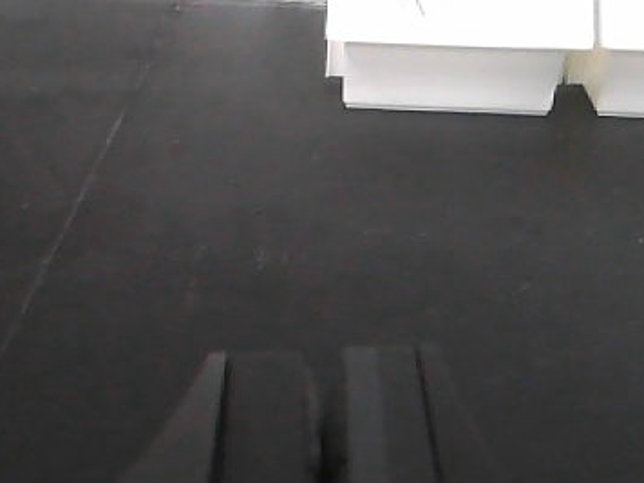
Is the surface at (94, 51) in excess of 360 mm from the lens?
yes
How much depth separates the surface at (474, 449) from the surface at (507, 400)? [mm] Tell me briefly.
The surface at (507, 400) is farther by 255 mm.
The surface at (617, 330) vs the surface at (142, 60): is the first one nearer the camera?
yes
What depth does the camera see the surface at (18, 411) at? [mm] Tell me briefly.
That's 337 mm.
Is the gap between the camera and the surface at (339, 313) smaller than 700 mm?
yes
